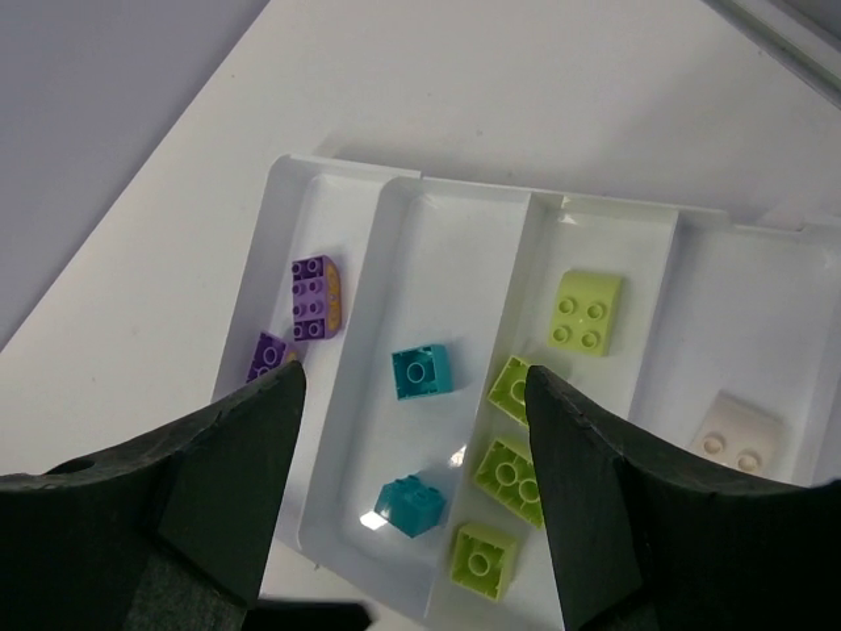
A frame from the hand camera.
If the robot kept only the left half of the image, would the lime green curved brick located at (585,308) still be visible?
No
If the lime green curved brick located at (585,308) gets towed away from the middle of the image, which side goes first, right or left?
Right
